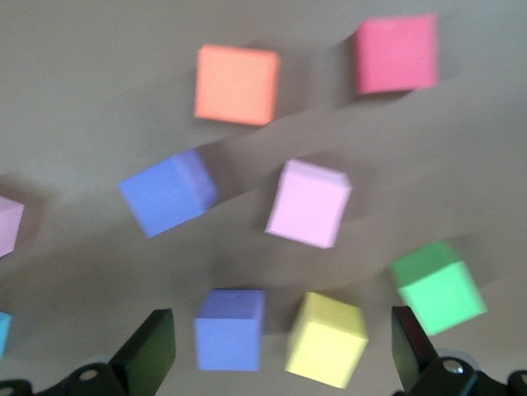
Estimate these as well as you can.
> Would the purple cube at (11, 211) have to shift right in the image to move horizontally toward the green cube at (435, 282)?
yes
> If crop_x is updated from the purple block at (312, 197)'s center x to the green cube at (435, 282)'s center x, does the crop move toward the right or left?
right
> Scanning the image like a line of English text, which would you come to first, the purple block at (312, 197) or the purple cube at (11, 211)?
the purple cube
